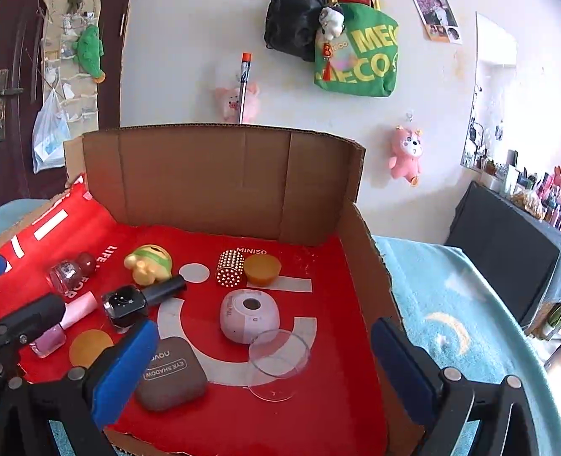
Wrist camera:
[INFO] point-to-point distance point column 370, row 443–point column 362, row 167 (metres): 0.232
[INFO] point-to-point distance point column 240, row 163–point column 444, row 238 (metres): 1.312
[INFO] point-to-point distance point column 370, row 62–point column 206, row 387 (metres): 1.009
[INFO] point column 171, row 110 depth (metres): 1.066
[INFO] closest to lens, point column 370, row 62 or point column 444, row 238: point column 370, row 62
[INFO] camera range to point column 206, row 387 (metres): 0.133
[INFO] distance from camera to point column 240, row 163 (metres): 0.276
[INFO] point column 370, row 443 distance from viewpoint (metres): 0.110
